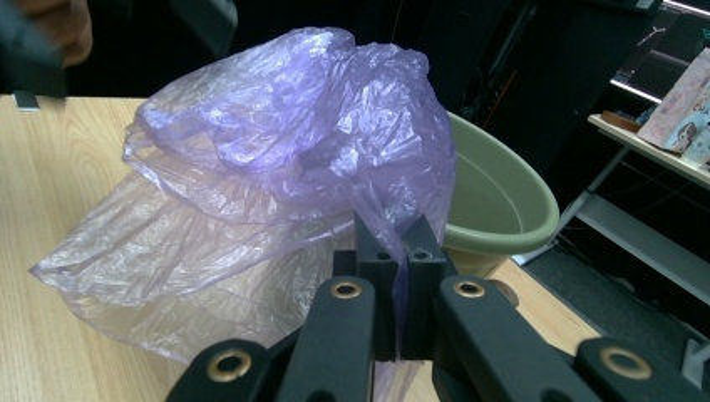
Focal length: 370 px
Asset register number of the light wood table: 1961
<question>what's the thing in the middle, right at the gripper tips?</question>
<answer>It's a thin, translucent purple plastic bag.</answer>
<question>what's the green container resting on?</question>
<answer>It's resting on the light wood tabletop.</answer>
<question>What's the spatial distance between the bin near (504, 196) and the spot at pixel (71, 335)?</question>
<answer>About 14.3 inches</answer>
<question>Tell me the distance from the camera to the bin near (504, 196).</question>
<answer>About 12.6 inches</answer>
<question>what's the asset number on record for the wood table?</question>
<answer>It's 1961.</answer>
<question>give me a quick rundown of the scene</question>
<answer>A black gripper is holding a crumpled, see-through purple plastic bag over a light wood table. A green round container sits just behind it to the right. The background is mostly dark, with another table or shelf holding some items on the right.</answer>
<question>Is it the case that the spot at pixel (71, 335) is closer to the camera than the spot at pixel (585, 56)?</question>
<answer>Yep</answer>
